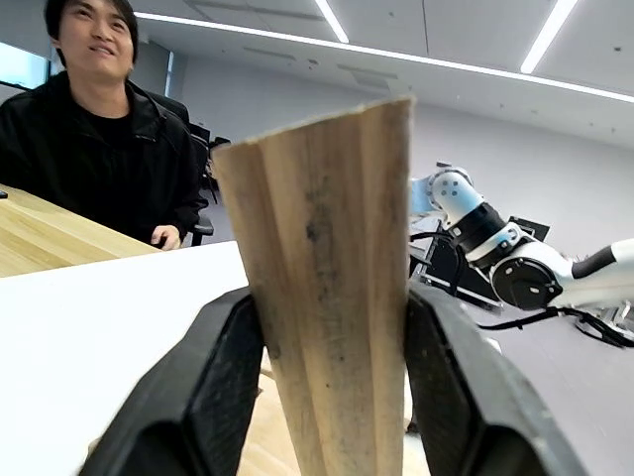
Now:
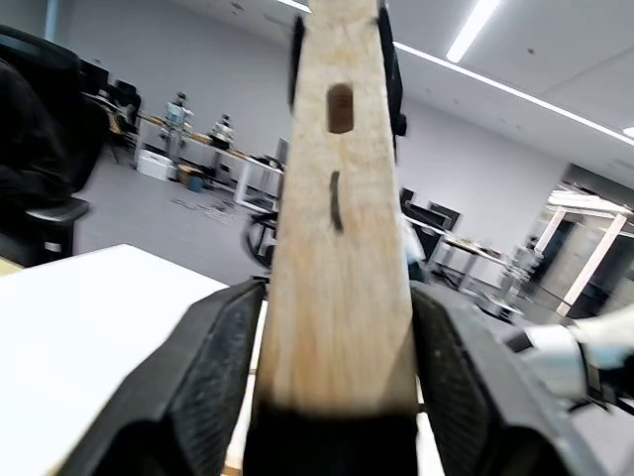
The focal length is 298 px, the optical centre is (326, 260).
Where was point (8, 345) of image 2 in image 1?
[164, 292]
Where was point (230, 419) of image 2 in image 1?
on the gripper
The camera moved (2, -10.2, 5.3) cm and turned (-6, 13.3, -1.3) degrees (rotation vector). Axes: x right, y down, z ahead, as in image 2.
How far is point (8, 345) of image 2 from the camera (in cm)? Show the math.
Match in image 1: (164, 292)
Lens distortion: small
With the camera's turn undone = (164, 292) rotated by (6, -13.3, 1.3) degrees = (60, 258)
Parallax in y = 258 − 345 = -87 px
Pixels from centre = 258 − 260 = -2 px
Depth = (focal length × move down − pixels from centre × move ahead) / parallax = (298 × (-10.2) − (-2) × 5.3) / (-87) = (-3039.6 − (-10.6)) / (-87) = -3029 / (-87) = 34.8 cm
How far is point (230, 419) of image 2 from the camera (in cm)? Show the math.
Match in image 1: it moves with the camera, so can't triangulate
Depth ≈ 7.0 cm
